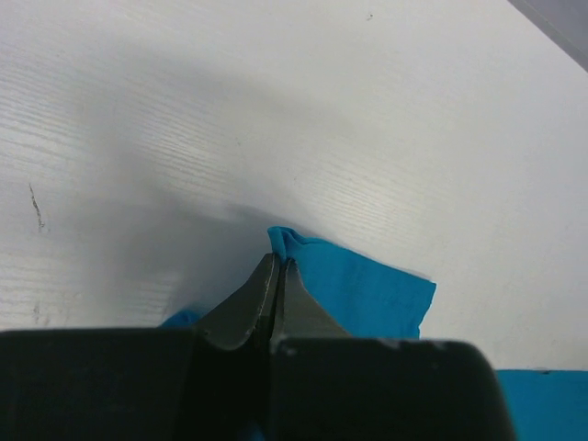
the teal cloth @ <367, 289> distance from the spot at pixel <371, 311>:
1.7 centimeters
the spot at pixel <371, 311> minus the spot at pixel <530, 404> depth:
-12.0 centimeters
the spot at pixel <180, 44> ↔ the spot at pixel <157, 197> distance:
6.6 centimeters
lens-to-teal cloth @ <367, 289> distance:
21.5 centimeters
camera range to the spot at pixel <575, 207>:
30.7 centimeters
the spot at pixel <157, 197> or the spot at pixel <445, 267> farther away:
the spot at pixel <445, 267>
